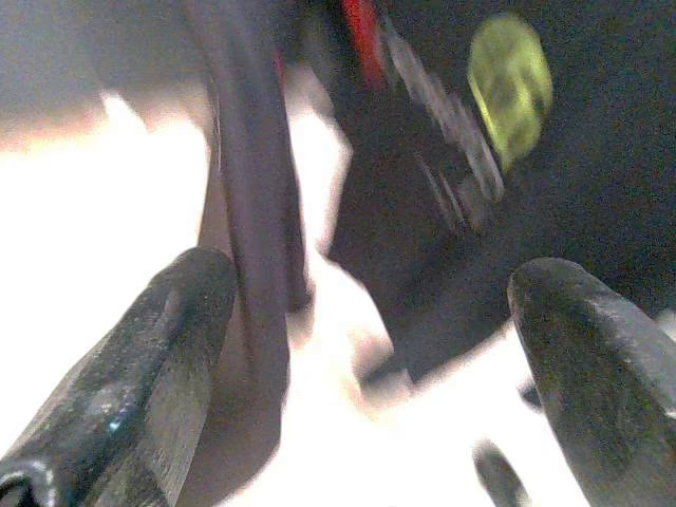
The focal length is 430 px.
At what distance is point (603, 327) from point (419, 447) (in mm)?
730

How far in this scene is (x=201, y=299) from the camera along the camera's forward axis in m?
0.08

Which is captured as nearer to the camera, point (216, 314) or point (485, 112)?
point (216, 314)

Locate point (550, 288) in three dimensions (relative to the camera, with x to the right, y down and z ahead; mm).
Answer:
(42, 7, 86)

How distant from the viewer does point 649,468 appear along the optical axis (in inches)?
2.38

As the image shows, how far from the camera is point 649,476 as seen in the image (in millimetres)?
62

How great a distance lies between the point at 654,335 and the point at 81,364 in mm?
85

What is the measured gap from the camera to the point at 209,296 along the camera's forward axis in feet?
0.26

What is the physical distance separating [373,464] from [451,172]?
22.14 inches

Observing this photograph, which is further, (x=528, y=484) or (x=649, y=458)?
(x=528, y=484)

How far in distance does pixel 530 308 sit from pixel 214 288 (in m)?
0.07

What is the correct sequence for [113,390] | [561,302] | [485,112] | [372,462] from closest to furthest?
[113,390]
[561,302]
[485,112]
[372,462]

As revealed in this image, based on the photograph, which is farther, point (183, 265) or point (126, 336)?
point (183, 265)

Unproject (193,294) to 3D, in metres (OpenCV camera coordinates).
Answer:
(-0.027, 0.007, 0.077)

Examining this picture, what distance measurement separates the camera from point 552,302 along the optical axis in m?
0.08

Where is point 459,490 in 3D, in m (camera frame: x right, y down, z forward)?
(0.195, 0.387, 0.696)

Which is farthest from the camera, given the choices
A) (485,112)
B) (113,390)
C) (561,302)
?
(485,112)

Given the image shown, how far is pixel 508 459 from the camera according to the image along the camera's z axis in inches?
28.41

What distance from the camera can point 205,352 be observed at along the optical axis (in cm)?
7.8

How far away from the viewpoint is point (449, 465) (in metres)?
0.71

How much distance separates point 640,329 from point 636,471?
2.1cm

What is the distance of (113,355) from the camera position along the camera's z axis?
62mm
